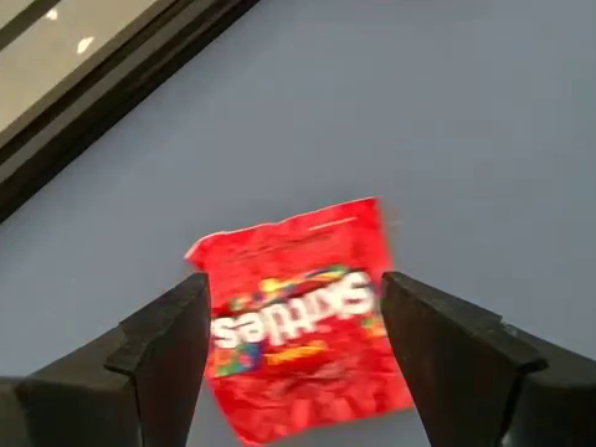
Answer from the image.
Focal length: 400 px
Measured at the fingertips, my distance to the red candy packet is 4.0cm.
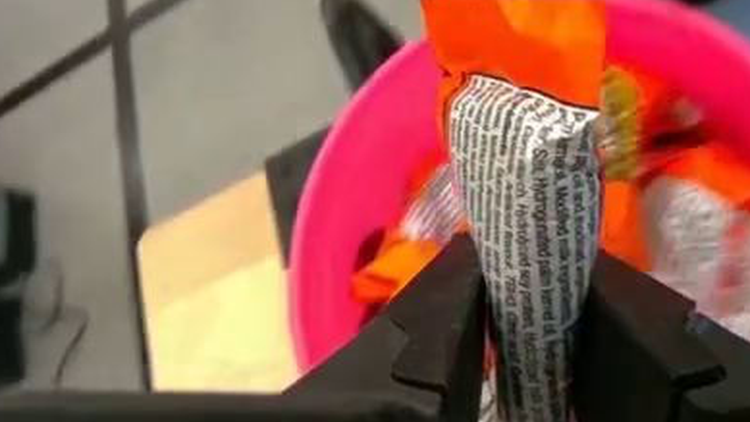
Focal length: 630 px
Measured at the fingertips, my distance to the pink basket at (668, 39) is 8.9cm.
